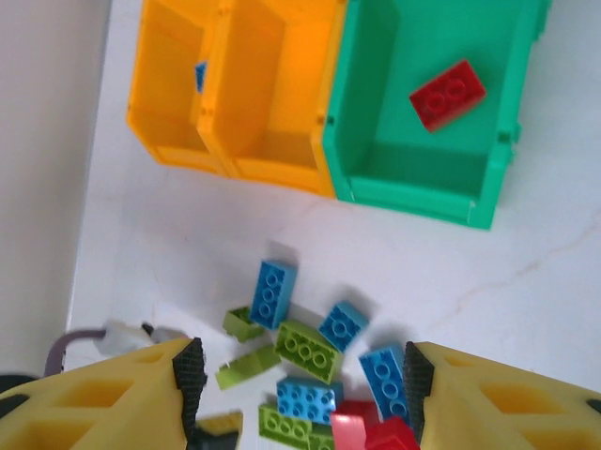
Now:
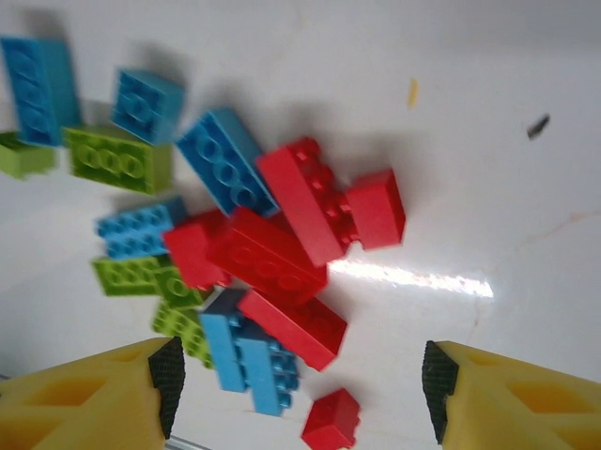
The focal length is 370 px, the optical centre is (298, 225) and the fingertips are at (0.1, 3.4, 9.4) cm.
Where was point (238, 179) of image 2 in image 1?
[396, 395]
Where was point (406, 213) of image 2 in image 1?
out of view
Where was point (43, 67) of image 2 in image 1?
[282, 283]
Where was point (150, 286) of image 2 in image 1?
[299, 441]
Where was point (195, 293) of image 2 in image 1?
out of view
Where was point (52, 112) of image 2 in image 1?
[276, 309]
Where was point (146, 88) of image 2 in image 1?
[347, 318]
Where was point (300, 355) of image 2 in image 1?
out of view
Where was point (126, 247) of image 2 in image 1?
[294, 409]
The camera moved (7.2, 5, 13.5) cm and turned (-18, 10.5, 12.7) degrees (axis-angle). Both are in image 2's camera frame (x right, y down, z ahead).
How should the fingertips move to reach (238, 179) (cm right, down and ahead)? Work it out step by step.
Match in image 1: (396, 395)
Lens distortion: small
Corrected for the turn = (396, 395) rotated by (18, -10.5, -12.7) degrees = (340, 250)
Shift in x = 340 - 238 = 102 px
Pixels from centre = 340 - 298 = 42 px
Depth = (focal length * move right - pixels from centre * move ahead) / shift = (370 * 7.2 - 42 * 13.5) / 102 = (2664 - 567) / 102 = 2097 / 102 = 20.6 cm
Right of the camera = (x - centre x) * depth / focal length = (238 - 298) * 20.6 / 370 = -3.3 cm
Down from the camera = (y - centre y) * depth / focal length = (179 - 225) * 20.6 / 370 = -2.6 cm
Offset = (right, down, depth) - fingertips = (-3.3, -2.6, 20.6) - (0.1, 3.4, 9.4) = (-3.4, -6.0, 11.2) cm
Between the fingers? no
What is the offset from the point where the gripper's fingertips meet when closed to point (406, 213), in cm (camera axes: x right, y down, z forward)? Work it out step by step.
Match in image 1: out of view, so can't triangulate
Depth ~ 20.0 cm
Right of the camera = (x - centre x) * depth / focal length = (406 - 298) * 20.0 / 370 = 5.8 cm
Down from the camera = (y - centre y) * depth / focal length = (213 - 225) * 20.0 / 370 = -0.6 cm
Offset = (right, down, depth) - fingertips = (5.8, -0.6, 20.0) - (0.1, 3.4, 9.4) = (5.7, -4.0, 10.6) cm
Between the fingers? no
